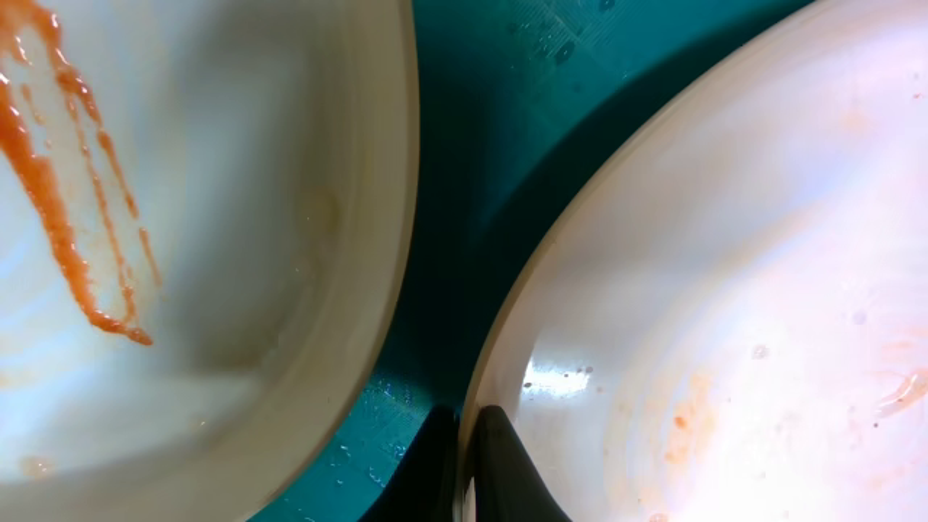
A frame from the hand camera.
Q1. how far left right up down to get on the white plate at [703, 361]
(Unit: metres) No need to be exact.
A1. Right by 0.05 m, then up by 0.01 m

